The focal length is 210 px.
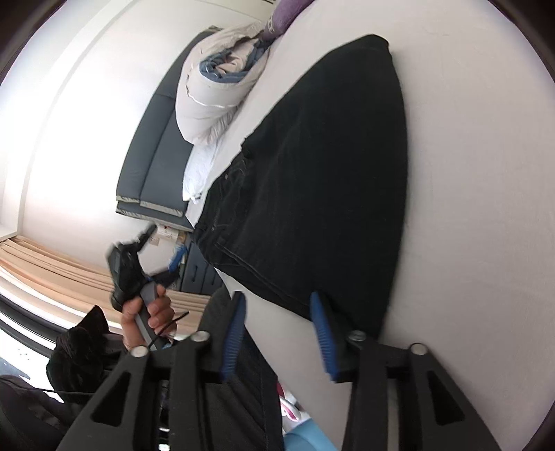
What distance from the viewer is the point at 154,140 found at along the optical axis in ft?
4.342

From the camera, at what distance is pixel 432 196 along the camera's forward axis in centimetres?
7.5

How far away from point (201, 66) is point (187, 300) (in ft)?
4.579

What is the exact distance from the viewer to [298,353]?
0.417ft

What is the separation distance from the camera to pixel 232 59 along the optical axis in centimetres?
68.7

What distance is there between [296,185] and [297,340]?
0.111m

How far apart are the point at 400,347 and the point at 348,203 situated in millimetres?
78

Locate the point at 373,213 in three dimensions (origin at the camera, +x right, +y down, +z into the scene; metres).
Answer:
(0.049, -0.012, 0.098)

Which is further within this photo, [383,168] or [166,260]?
[166,260]

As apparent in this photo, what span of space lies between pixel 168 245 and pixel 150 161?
28.89 inches

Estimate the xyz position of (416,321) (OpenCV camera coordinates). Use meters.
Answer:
(0.058, 0.035, 0.068)

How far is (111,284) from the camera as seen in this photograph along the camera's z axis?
115.5 centimetres

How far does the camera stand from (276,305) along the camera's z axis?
6.68 inches

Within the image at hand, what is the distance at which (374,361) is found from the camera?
0.057 m

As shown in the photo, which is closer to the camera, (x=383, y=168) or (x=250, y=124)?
(x=383, y=168)

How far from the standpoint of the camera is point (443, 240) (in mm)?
67

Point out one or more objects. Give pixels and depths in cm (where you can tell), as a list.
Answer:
- dark padded headboard (152,166): 135.0 cm
- bed (478,173)
- pants (318,180): 13.3 cm

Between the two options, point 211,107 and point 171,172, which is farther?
point 171,172
